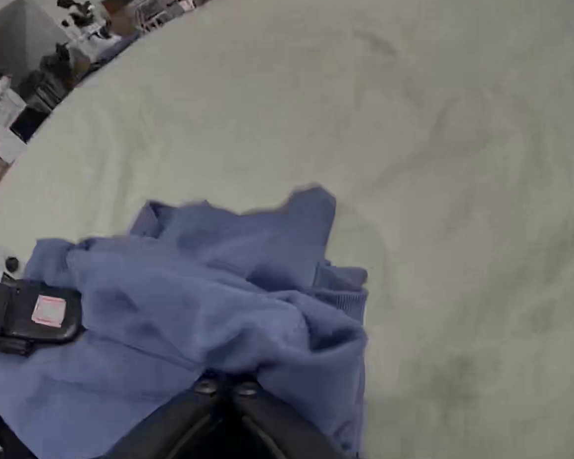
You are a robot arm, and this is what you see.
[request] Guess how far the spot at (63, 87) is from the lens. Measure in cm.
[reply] 332
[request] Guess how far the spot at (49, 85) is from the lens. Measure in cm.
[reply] 313
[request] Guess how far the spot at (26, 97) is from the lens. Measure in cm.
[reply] 266
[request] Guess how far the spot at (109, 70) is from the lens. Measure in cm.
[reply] 67
